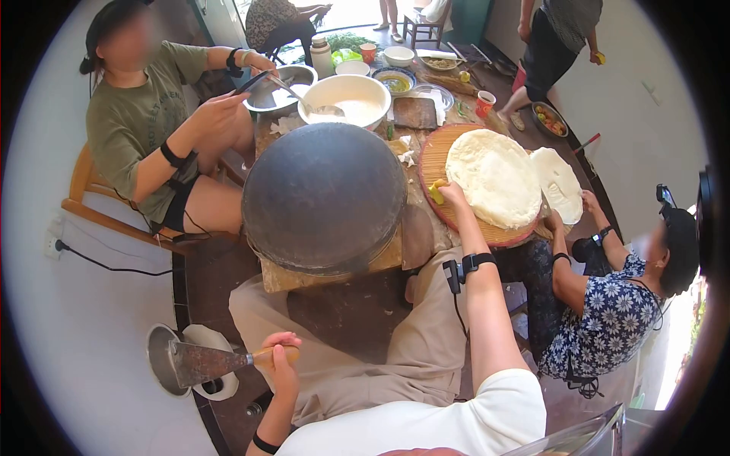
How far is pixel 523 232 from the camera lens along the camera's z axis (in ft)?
1.822

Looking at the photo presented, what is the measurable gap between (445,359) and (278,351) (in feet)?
1.088

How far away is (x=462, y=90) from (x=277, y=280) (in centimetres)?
92.3

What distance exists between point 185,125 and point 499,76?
227.7 cm

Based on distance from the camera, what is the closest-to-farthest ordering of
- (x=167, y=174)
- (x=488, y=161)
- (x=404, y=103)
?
(x=167, y=174) → (x=488, y=161) → (x=404, y=103)

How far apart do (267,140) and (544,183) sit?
1.050 meters

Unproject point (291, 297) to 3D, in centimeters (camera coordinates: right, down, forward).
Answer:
(-28.1, 32.8, 95.9)

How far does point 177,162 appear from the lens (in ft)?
1.326

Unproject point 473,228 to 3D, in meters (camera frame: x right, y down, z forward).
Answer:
(0.228, 0.011, 0.420)

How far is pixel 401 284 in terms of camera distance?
0.959 m

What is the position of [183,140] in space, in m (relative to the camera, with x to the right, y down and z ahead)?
(-0.364, -0.173, 0.371)

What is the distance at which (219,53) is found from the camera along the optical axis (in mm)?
530

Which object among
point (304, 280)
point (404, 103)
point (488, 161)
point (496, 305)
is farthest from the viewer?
point (404, 103)

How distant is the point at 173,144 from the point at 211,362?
42.7 cm

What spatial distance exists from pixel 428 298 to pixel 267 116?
2.612ft

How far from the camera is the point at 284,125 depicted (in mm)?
732

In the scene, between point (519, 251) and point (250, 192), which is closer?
point (250, 192)

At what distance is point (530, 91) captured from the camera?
33.89 inches

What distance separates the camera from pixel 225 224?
2.205 feet

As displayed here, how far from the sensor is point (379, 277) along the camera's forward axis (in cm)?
96.9

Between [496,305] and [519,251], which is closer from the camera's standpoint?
[496,305]

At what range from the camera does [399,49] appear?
0.830 m
